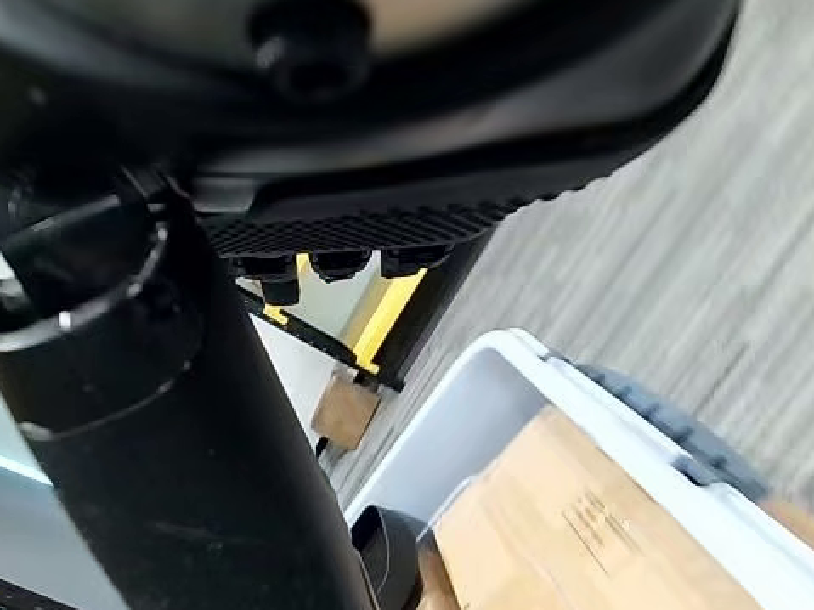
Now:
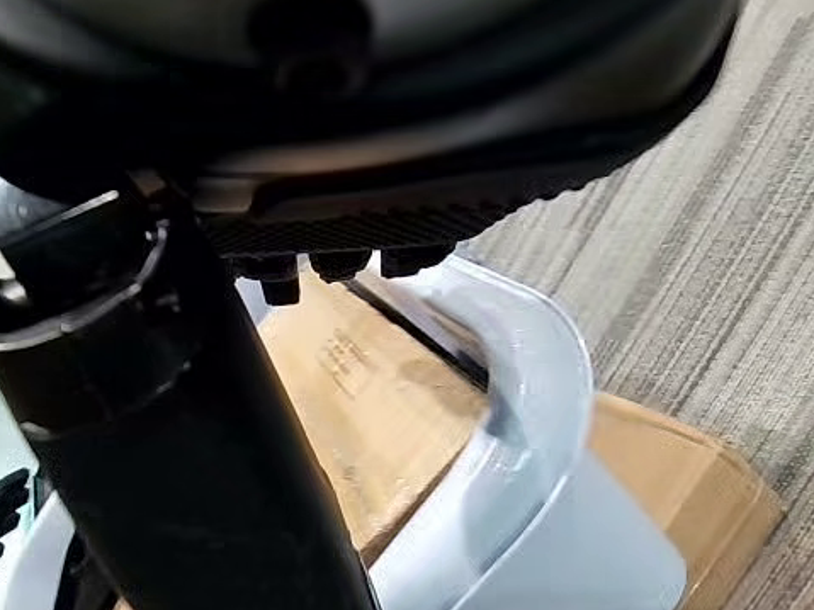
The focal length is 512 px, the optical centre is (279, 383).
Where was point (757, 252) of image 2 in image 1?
out of view
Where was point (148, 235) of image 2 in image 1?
on the gripper
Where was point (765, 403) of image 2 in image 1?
out of view
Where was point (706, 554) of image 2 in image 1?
out of view
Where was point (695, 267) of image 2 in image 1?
out of view
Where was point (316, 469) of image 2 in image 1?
on the gripper
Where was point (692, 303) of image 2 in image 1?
out of view
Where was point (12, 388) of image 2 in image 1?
on the gripper
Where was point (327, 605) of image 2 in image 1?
on the gripper
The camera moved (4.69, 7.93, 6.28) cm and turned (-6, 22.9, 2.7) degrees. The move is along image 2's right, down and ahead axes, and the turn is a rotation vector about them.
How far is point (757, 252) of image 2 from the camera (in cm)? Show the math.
In image 1: out of view, so can't triangulate
Estimated depth ~ 53.3 cm
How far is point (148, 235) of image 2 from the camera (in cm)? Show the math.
In image 1: it moves with the camera, so can't triangulate
Estimated depth ~ 6.0 cm
